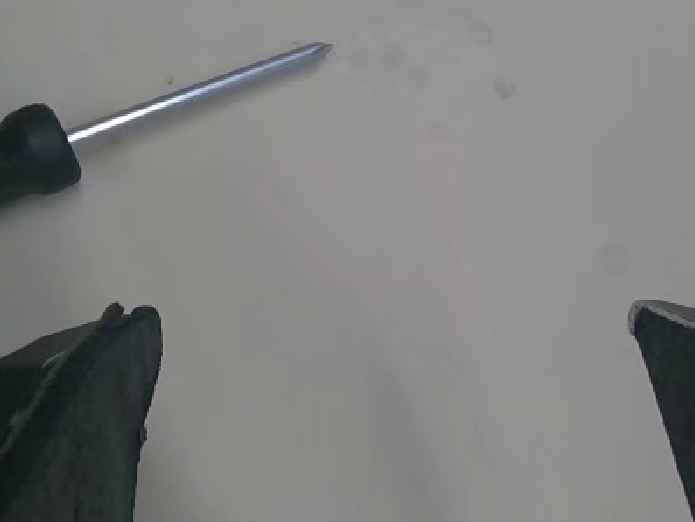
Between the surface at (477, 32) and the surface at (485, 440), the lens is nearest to the surface at (485, 440).
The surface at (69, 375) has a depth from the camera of seventy millimetres.
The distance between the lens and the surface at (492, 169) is one hundred ninety-two millimetres.
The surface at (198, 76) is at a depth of one hundred eighty millimetres.
